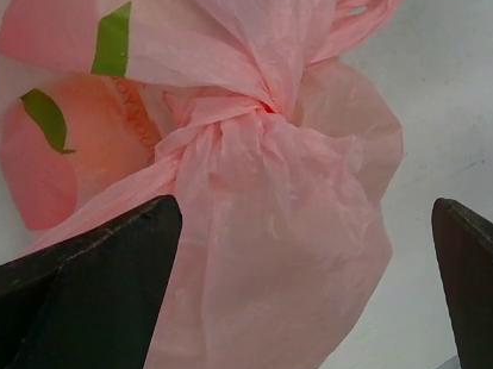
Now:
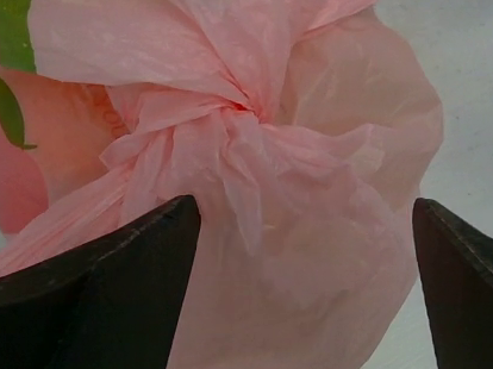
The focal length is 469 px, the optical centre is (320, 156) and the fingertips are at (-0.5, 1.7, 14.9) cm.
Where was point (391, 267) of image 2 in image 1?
[371, 245]
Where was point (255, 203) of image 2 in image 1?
[285, 177]
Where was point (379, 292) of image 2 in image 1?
[363, 264]
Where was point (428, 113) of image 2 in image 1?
[391, 135]
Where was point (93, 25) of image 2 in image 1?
[176, 43]
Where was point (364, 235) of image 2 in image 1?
[354, 215]
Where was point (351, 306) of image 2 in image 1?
[344, 272]
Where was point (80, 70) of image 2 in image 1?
[162, 74]
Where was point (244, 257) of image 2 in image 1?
[277, 219]
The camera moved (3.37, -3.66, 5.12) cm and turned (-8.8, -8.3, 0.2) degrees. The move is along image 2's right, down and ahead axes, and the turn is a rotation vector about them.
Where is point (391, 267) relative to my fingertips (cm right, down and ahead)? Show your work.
Match in image 1: (371, 245)
Lens distortion: small
With the camera's turn undone = (371, 245) rotated by (8.8, 8.3, -0.2) degrees = (440, 173)
Parallax in y = 173 - 267 = -94 px
Pixels from centre = 173 - 156 = 17 px
Depth = (focal length * move down - pixels from centre * move ahead) / parallax = (469 * (-3.66) - 17 * 5.12) / (-94) = (-1716.54 - 87.04) / (-94) = -1803.58 / (-94) = 19.2 cm
Right of the camera = (x - centre x) * depth / focal length = (391 - 320) * 19.2 / 469 = 2.9 cm
Down from the camera = (y - centre y) * depth / focal length = (267 - 156) * 19.2 / 469 = 4.5 cm
From the fingertips = (right, down, depth) - fingertips = (2.9, 4.5, 19.2) - (-0.5, 1.7, 14.9) = (3.4, 2.8, 4.3) cm
Between the fingers? no
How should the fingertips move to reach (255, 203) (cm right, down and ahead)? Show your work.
Match in image 1: (285, 177)
Lens distortion: small
With the camera's turn undone = (285, 177) rotated by (8.8, 8.3, -0.2) degrees = (353, 105)
Parallax in x = 353 - 255 = 98 px
Pixels from centre = 353 - 320 = 33 px
Depth = (focal length * move right - pixels from centre * move ahead) / parallax = (469 * 3.37 - 33 * 5.12) / 98 = (1580.53 - 168.96) / 98 = 1411.57 / 98 = 14.4 cm
Right of the camera = (x - centre x) * depth / focal length = (255 - 320) * 14.4 / 469 = -2.0 cm
Down from the camera = (y - centre y) * depth / focal length = (203 - 156) * 14.4 / 469 = 1.4 cm
From the fingertips = (right, down, depth) - fingertips = (-2.0, 1.4, 14.4) - (-0.5, 1.7, 14.9) = (-1.5, -0.3, -0.5) cm
Between the fingers? yes
